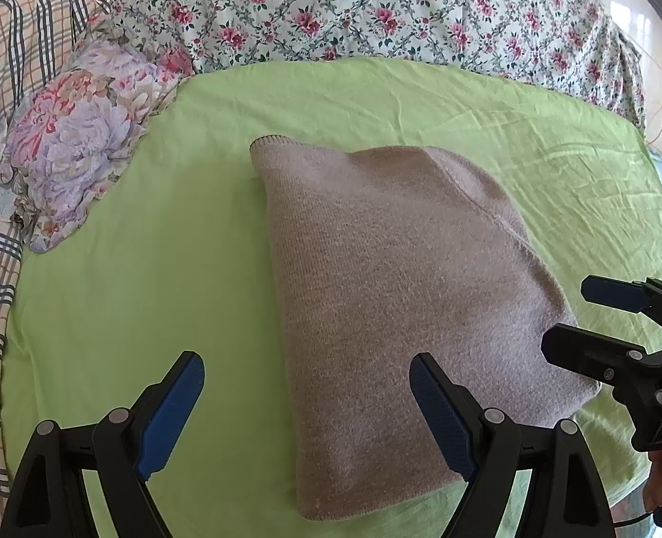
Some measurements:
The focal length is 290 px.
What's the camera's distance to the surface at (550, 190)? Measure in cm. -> 30.8cm from the camera.
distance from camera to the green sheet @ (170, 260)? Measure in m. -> Estimated at 0.264m.
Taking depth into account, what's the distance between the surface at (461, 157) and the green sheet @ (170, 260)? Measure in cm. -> Approximately 32.8cm.
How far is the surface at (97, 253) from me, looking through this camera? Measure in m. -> Its depth is about 0.265m.
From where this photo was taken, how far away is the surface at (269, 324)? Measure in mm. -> 225mm from the camera.
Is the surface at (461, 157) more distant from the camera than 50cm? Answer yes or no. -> No.
